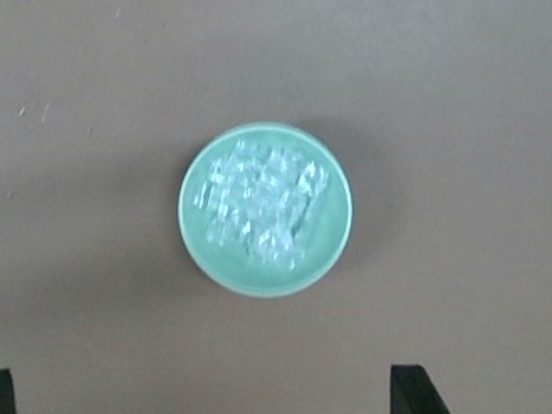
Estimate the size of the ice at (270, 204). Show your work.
Actual size ≈ 9.5 cm
Edge pixels: (203, 183), (315, 218)
Apparent size = √((315 − 203)² + (218 − 183)²) = 117 px
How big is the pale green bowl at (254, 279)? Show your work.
Actual size ≈ 13.8 cm
Edge pixels: (178, 210), (351, 210)
Apparent size = 351 − 178 = 173 px
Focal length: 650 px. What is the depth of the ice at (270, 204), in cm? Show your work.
Depth = focal length × actual size ÷ apparent size = 650 × 9.5 ÷ 117 = 52.8 cm
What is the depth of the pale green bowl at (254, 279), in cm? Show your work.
Depth = focal length × actual size ÷ apparent size = 650 × 13.8 ÷ 173 = 51.8 cm
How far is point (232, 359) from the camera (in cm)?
57.4
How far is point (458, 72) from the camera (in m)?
0.536
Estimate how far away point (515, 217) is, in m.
0.545
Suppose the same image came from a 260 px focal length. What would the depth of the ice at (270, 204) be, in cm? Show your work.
Depth = focal length × actual size ÷ apparent size = 260 × 9.5 ÷ 117 = 21.1 cm
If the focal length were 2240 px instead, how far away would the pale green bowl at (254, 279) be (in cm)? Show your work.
Depth = focal length × actual size ÷ apparent size = 2240 × 13.8 ÷ 173 = 178.7 cm
